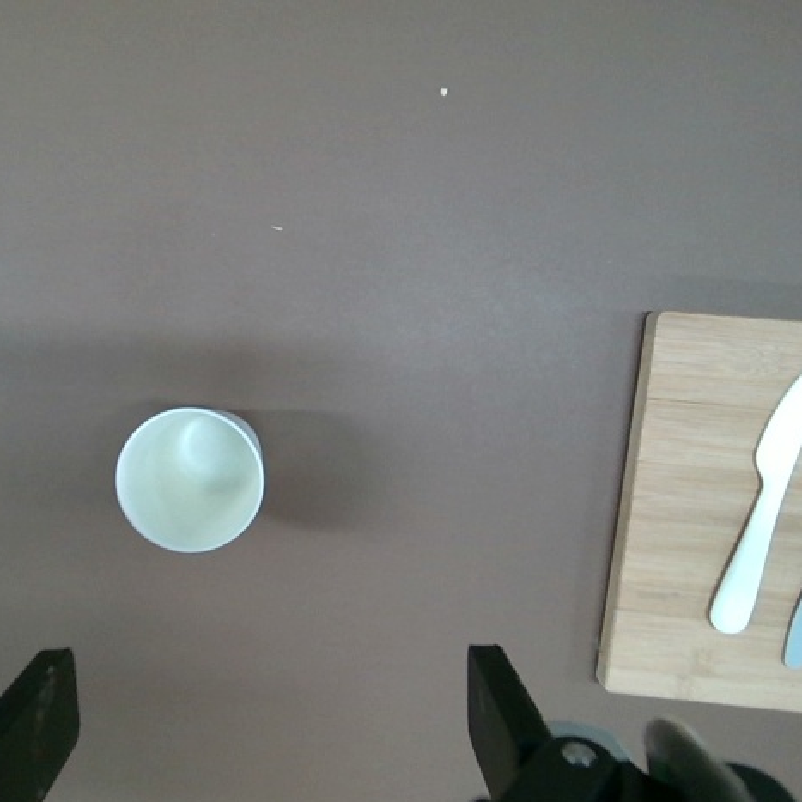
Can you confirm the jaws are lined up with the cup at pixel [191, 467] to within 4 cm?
no
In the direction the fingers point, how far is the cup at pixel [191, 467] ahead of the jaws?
Approximately 10.5 in.
